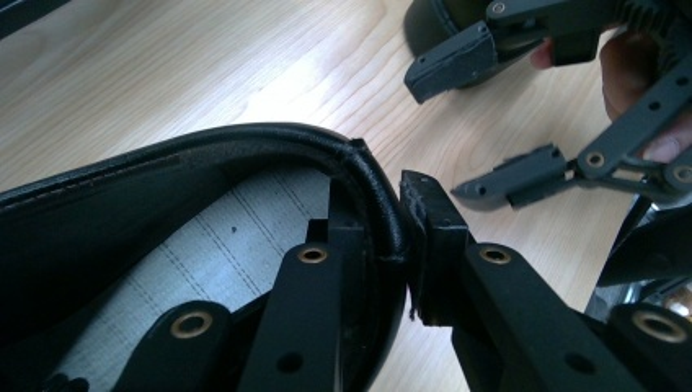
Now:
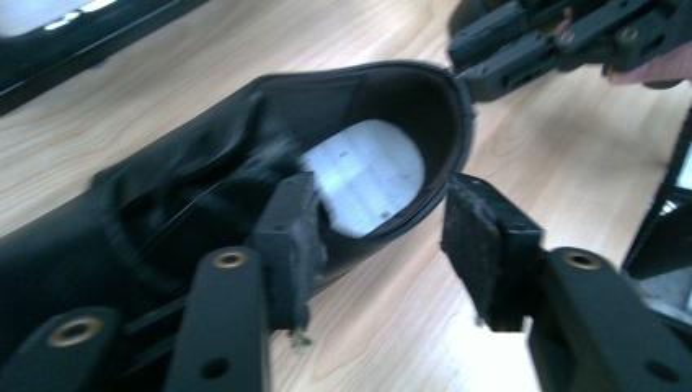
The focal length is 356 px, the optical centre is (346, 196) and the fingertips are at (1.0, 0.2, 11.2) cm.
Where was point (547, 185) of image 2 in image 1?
[512, 222]
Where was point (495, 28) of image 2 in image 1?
[459, 55]
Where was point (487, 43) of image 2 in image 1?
[451, 71]
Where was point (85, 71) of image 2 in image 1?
out of view
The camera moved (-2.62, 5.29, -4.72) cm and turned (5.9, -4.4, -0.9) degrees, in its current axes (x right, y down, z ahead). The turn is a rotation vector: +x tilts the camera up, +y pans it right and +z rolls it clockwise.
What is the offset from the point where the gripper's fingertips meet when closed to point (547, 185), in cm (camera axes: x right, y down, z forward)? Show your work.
In image 1: (512, 222)
Lens distortion: small
Corrected for the turn = (512, 222) rotated by (-5.9, 4.4, 0.9) degrees = (548, 264)
Parallax in y = 264 - 185 = 79 px
Pixels from centre = 264 - 196 = 68 px
Depth = (focal length * move down - pixels from centre * move ahead) / parallax = (356 * 5.29 - 68 * (-4.72)) / 79 = (1883.24 - (-320.96)) / 79 = 2204.2 / 79 = 27.9 cm
Right of the camera: about 16.0 cm
Down from the camera: about -0.9 cm
From the fingertips = (right, down, depth) - fingertips = (16.0, -0.9, 27.9) - (1.0, 0.2, 11.2) = (15.0, -1.1, 16.7) cm
If I closed now, would that point be between the fingertips? no
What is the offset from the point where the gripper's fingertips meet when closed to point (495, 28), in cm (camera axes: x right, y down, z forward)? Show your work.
In image 1: (459, 55)
Lens distortion: small
Corrected for the turn = (459, 55) rotated by (-5.9, 4.4, 0.9) degrees = (487, 95)
Parallax in y = 95 - 28 = 67 px
Pixels from centre = 95 - 196 = -101 px
Depth = (focal length * move down - pixels from centre * move ahead) / parallax = (356 * 5.29 - (-101) * (-4.72)) / 67 = (1883.24 - 476.72) / 67 = 1406.52 / 67 = 21.0 cm
Right of the camera = (x - centre x) * depth / focal length = (495 - 346) * 21.0 / 356 = 8.8 cm
Down from the camera = (y - centre y) * depth / focal length = (28 - 196) * 21.0 / 356 = -9.9 cm
From the fingertips = (right, down, depth) - fingertips = (8.8, -9.9, 21.0) - (1.0, 0.2, 11.2) = (7.8, -10.1, 9.8) cm
If I closed now, would that point be between the fingertips? no
